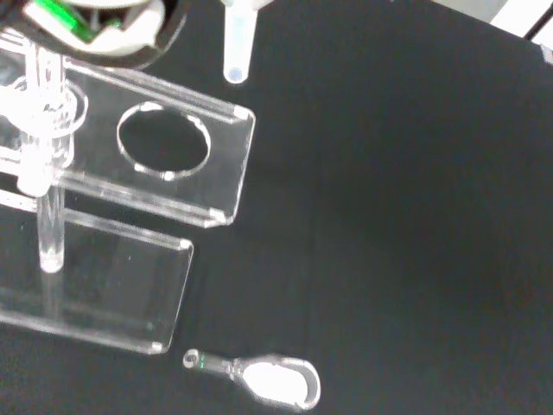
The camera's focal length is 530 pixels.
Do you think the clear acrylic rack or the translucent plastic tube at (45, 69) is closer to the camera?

translucent plastic tube

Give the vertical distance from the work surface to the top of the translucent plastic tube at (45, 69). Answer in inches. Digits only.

8.4

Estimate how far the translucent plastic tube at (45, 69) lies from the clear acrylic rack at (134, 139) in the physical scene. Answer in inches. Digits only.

9.8

